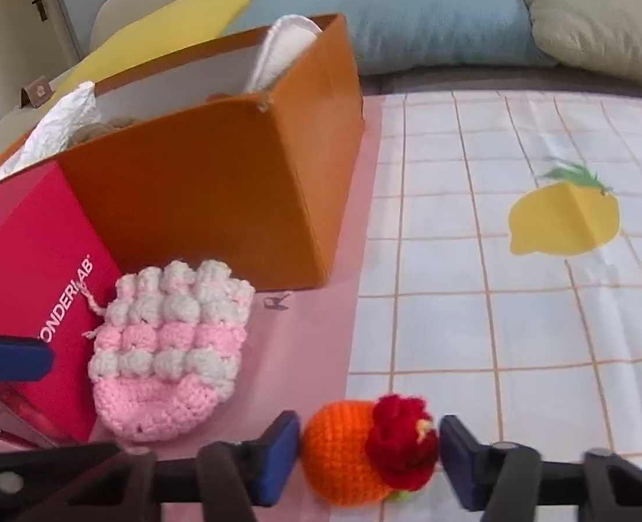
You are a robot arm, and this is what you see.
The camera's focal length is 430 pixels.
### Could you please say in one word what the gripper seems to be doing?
Grasping

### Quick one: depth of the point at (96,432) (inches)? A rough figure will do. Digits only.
8

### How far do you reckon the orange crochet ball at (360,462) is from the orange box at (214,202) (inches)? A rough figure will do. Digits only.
6

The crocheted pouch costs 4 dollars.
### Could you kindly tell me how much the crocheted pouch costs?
4 dollars

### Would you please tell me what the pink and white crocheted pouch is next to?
The pouch is next to the dark pink box with white lettering, in front of the open orange-brown box.

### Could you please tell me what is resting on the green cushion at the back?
No cushion there looks green; they're yellow, blue and beige.

